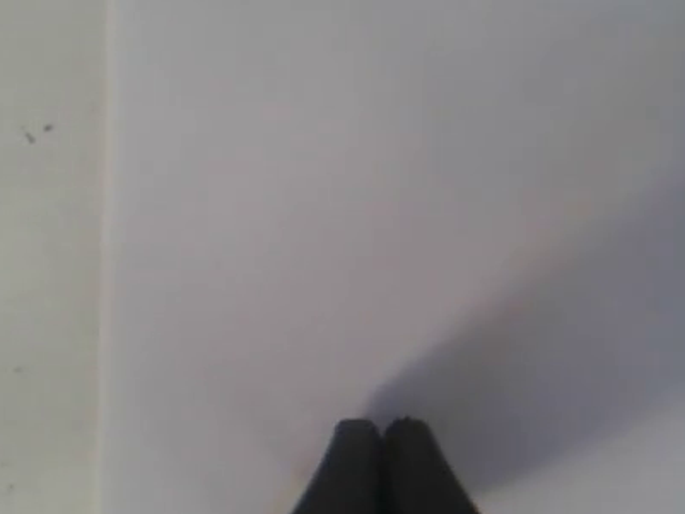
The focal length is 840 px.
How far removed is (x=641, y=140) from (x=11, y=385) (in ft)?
0.318

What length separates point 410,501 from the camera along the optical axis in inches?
3.60

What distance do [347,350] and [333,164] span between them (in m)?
0.027

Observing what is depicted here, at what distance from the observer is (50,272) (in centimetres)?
11.5

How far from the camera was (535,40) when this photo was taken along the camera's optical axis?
119mm

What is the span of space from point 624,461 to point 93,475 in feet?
0.269

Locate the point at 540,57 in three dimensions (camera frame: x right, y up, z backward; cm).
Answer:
(2.8, 2.9, -12.0)

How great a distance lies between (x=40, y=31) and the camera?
10.9 centimetres

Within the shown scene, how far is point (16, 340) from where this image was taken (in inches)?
4.57

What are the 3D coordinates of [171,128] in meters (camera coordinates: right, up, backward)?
(-0.023, 0.017, -0.114)

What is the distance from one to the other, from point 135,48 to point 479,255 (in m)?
0.056

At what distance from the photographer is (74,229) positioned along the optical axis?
0.376 ft

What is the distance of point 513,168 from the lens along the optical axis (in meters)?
0.123

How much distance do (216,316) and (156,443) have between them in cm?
2.0

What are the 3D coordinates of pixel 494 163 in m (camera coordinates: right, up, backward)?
(0.022, 0.014, -0.122)

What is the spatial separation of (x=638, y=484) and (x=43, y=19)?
4.41 inches

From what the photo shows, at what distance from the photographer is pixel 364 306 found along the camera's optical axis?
12.3 cm

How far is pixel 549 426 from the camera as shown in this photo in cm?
13.1
